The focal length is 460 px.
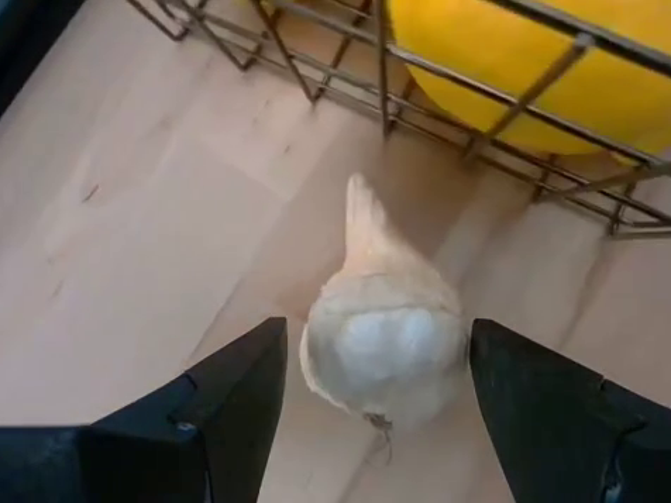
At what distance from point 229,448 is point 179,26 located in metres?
0.140

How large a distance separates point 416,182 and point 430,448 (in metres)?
0.080

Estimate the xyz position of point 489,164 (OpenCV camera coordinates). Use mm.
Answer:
(48, -27, 141)

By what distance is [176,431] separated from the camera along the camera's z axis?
0.180ft

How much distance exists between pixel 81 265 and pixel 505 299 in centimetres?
13.2

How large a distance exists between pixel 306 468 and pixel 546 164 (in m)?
0.116

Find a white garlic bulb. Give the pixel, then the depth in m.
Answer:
(379, 336), 0.104 m

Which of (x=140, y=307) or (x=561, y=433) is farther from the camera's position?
(x=140, y=307)

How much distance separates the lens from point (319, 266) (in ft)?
0.464

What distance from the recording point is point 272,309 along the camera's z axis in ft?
0.461

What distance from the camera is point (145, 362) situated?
0.460 feet

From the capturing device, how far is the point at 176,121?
0.489 ft

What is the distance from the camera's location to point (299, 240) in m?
0.143

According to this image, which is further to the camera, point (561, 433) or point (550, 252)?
point (550, 252)

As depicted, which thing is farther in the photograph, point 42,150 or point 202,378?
point 42,150

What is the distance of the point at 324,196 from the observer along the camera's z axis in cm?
14.4

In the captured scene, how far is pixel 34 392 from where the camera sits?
14.1 cm

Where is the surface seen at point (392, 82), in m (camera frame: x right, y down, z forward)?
(0.018, -0.055, 0.147)
